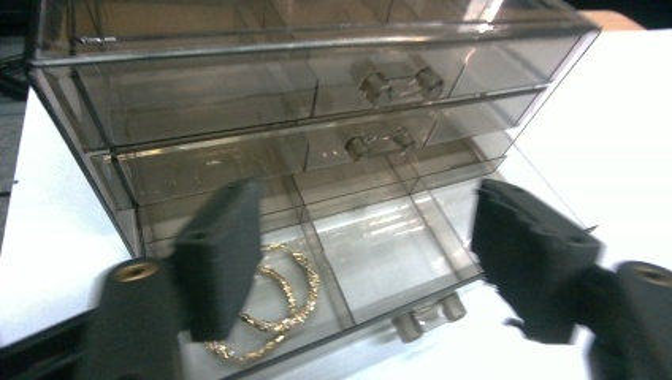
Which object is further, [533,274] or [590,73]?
[590,73]

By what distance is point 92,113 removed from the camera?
101 millimetres

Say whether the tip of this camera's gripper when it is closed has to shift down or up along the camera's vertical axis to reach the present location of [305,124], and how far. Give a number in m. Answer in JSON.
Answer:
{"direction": "up", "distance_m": 0.034}

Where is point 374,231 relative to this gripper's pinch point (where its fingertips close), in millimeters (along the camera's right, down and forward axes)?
(13, 16, 84)

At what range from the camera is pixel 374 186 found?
21.8 cm

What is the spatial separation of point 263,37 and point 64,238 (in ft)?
0.47

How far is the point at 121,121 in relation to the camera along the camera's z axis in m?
0.11

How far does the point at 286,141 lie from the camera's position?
0.14 m

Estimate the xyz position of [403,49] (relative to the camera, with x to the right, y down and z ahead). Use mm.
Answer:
(26, -55, 133)

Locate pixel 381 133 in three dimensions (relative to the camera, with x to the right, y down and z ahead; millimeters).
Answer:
(21, -27, 164)

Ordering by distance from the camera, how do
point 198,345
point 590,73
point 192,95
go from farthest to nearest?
point 590,73 → point 198,345 → point 192,95

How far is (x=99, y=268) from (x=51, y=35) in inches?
4.25

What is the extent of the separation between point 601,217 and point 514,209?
0.700ft

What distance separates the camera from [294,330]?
0.518ft

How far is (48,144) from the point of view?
196mm

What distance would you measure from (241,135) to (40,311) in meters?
0.12

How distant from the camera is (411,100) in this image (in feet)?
0.49

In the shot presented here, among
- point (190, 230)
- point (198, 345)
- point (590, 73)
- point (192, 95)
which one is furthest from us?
point (590, 73)

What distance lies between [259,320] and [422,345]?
0.258ft

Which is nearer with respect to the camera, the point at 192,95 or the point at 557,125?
the point at 192,95

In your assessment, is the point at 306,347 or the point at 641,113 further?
the point at 641,113

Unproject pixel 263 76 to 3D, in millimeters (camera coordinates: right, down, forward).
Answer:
(-24, -39, 116)

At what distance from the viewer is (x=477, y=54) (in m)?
0.15

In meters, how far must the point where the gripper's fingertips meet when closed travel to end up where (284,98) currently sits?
0.05

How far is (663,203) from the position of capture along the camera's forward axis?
263mm

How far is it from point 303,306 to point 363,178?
0.09 m

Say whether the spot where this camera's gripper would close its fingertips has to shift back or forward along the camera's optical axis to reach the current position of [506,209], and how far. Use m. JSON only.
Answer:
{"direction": "back", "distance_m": 0.028}
